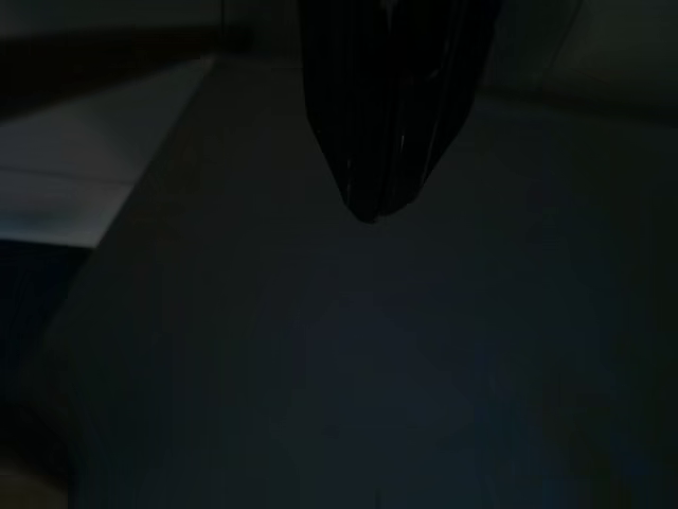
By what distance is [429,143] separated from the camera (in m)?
0.080

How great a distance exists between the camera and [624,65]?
0.877 meters

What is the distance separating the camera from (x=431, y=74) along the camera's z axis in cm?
7.0

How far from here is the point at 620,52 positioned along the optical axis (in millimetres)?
863
